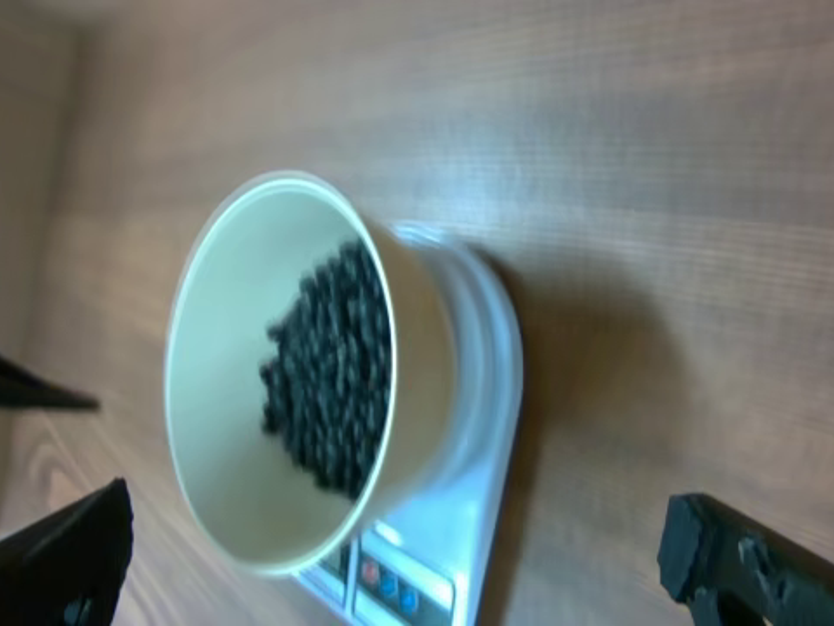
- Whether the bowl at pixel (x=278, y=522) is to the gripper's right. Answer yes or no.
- No.
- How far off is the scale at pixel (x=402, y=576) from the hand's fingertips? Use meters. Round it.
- 0.21m.
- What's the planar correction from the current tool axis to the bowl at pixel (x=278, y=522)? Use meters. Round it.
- Left by 0.06m / down by 0.13m.
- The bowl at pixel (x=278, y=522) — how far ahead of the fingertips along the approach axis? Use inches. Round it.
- 5in.
